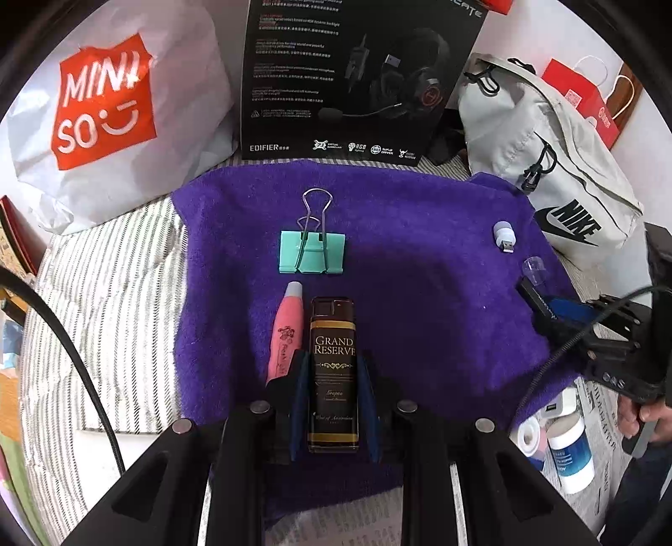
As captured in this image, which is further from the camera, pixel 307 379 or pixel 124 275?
pixel 124 275

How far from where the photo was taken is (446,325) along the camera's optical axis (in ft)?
0.550

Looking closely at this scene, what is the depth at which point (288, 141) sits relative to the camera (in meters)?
0.221

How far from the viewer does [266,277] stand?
16.0cm

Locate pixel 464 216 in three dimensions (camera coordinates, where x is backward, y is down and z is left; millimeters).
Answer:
(-230, -77, -135)

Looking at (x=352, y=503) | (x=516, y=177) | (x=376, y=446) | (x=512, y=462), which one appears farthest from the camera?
(x=516, y=177)

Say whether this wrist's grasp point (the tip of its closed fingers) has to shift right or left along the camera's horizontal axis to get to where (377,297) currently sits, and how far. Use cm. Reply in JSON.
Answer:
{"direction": "right", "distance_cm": 3.0}

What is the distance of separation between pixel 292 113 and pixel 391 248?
15.5cm

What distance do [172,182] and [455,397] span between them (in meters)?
0.273

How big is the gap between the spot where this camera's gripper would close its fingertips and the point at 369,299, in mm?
53

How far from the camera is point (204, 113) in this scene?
0.148 meters

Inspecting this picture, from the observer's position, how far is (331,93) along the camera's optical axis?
18.3 centimetres

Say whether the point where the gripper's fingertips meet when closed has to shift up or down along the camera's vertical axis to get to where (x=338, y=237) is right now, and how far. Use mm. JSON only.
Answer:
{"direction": "up", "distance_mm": 69}

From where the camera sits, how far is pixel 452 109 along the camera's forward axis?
0.932 ft

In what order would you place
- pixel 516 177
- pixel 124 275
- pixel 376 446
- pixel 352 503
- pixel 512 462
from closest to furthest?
pixel 512 462, pixel 376 446, pixel 352 503, pixel 124 275, pixel 516 177

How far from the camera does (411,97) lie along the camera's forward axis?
0.194m

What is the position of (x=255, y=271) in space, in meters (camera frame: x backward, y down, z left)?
(-0.158, -0.013, 0.048)

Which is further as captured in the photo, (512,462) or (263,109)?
(263,109)

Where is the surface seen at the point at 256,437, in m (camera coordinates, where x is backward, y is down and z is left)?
(-0.063, 0.041, 0.022)

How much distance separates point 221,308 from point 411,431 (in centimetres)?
10.5

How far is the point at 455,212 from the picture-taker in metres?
0.227

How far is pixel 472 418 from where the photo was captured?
0.137 m

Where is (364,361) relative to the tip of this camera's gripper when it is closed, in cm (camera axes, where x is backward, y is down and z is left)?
(2.3, -0.5, -1.4)

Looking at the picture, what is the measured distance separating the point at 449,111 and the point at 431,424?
0.407 m

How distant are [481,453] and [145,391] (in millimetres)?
163

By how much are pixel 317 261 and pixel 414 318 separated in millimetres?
75

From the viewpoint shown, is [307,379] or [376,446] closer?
[376,446]
